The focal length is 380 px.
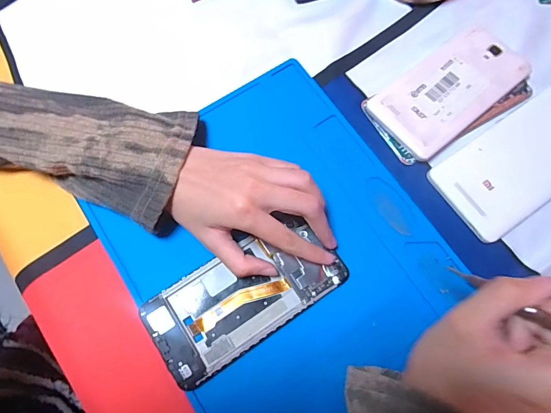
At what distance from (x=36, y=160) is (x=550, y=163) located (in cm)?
41.4

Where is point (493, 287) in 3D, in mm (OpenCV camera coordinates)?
(120, 45, 213)

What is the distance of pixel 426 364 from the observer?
22.0 cm

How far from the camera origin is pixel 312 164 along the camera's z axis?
33.1 cm

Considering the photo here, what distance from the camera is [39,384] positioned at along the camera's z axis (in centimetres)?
36.9

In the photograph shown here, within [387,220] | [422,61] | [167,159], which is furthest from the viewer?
[422,61]

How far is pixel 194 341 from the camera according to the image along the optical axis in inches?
10.83

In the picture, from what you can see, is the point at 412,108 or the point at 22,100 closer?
the point at 22,100

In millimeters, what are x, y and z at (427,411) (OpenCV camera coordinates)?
(87, 118, 219)

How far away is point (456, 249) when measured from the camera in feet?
1.015

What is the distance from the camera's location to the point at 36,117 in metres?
0.276

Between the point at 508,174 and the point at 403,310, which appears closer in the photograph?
the point at 403,310

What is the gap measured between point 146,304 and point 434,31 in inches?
13.92

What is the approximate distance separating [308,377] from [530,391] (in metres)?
0.142

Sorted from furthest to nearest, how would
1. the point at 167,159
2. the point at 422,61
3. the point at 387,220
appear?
the point at 422,61, the point at 387,220, the point at 167,159

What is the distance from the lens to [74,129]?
27.8 centimetres

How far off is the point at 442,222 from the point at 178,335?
227 millimetres

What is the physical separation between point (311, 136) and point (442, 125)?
11.0 cm

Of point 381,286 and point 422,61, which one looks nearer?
point 381,286

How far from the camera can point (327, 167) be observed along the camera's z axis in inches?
12.93

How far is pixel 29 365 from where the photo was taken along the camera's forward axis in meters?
0.400

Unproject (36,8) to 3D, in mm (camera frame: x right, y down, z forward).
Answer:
(-242, -199, 375)

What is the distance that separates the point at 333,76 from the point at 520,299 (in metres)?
0.236
